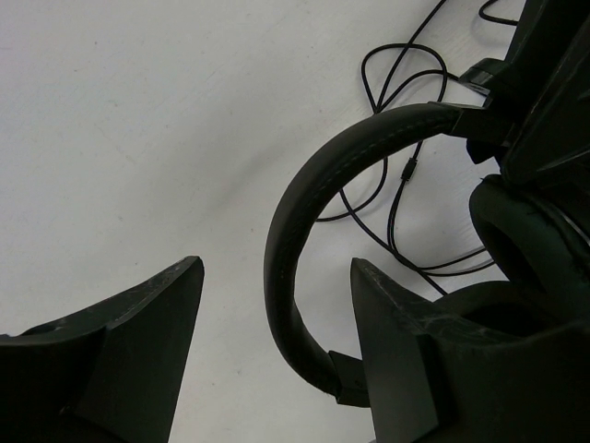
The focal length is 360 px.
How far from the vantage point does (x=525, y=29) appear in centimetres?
15.0

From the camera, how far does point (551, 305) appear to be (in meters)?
0.165

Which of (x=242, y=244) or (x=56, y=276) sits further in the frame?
(x=56, y=276)

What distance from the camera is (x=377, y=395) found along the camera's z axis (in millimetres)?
100

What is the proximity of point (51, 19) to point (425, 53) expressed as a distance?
385 millimetres

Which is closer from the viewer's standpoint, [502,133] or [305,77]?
[502,133]

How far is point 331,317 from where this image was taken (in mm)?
360

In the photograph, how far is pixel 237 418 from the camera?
394 mm

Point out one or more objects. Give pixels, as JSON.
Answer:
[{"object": "band", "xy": [300, 198]}]

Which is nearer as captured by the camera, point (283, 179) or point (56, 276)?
point (283, 179)

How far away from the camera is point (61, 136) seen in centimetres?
39.6

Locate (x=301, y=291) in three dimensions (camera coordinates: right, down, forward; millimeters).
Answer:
(14, 66, 363)

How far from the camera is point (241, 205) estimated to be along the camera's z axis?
1.199 feet

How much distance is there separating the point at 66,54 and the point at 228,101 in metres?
0.190

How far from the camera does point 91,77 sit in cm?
38.1

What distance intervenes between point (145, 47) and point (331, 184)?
0.354 metres

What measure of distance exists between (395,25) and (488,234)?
0.745 feet

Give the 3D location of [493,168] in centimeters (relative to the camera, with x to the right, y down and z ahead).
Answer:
(18.1, -5.0, 31.6)
